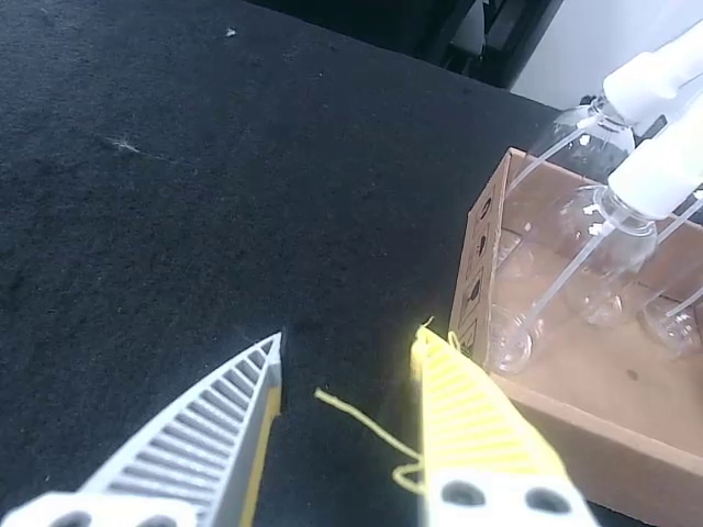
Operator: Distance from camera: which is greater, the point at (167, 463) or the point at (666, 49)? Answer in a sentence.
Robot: Of the point at (167, 463) and the point at (666, 49), the one farther from the camera is the point at (666, 49).
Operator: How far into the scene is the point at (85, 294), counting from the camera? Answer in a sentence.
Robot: From where the picture was taken, the point at (85, 294) is about 21.4 cm away.
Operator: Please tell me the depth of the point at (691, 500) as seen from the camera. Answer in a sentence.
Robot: As far as I can tell, the point at (691, 500) is 17.9 cm from the camera.
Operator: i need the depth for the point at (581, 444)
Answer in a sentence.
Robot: Looking through the camera, the point at (581, 444) is about 17.2 cm away.
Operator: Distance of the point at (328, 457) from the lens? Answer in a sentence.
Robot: The estimated depth of the point at (328, 457) from the camera is 19.6 cm.
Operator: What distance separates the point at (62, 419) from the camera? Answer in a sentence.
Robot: The camera sees the point at (62, 419) at a depth of 18.2 cm.
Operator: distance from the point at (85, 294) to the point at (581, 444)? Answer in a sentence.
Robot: Measured point to point, the point at (85, 294) and the point at (581, 444) are 20.2 cm apart.
